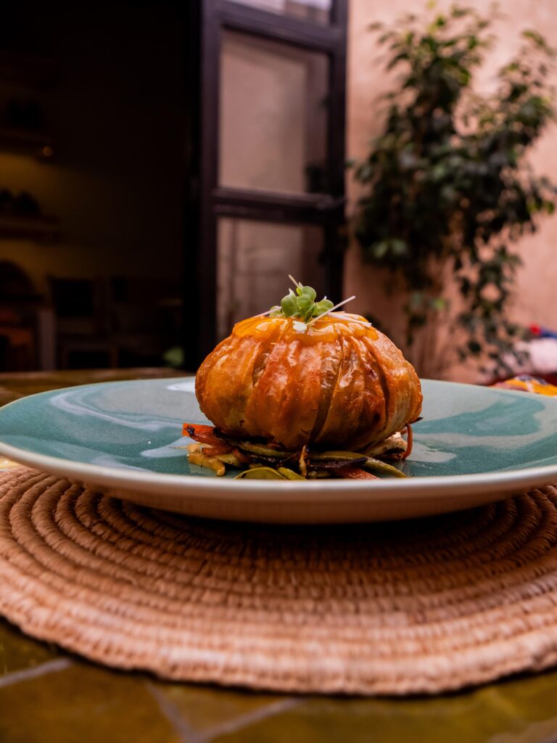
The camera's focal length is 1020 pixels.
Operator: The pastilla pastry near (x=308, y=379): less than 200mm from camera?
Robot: Nope
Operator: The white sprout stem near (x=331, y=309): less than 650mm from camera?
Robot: Yep
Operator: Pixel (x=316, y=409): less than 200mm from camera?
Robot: Nope
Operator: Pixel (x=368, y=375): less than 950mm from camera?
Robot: Yep
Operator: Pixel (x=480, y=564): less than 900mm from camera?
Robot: Yep
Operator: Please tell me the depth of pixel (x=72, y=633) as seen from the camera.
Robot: 35.0cm from the camera.
